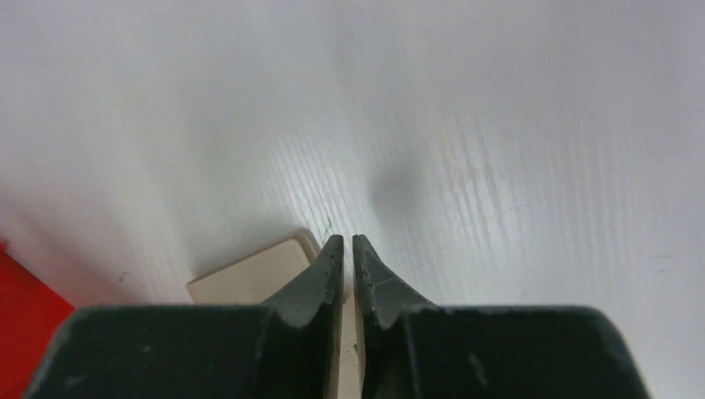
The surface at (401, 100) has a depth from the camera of 16.7 centimetres.
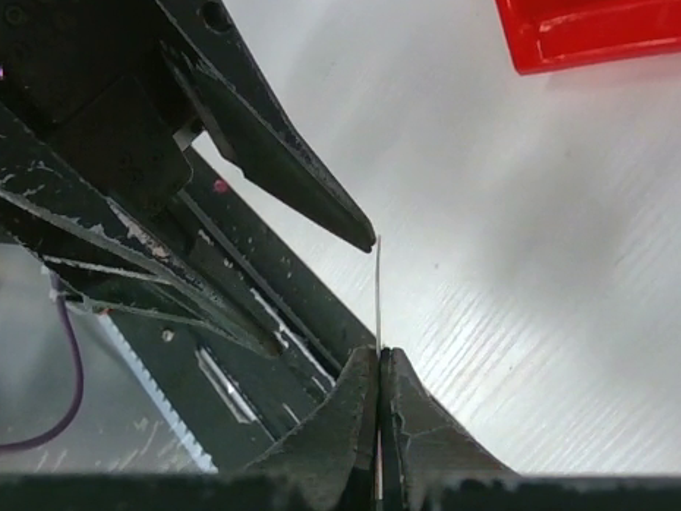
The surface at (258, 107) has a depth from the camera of 18.9 centimetres.
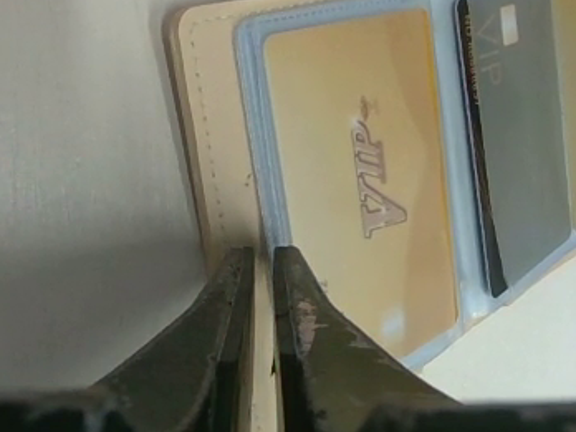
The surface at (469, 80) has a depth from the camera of 19.3 centimetres.
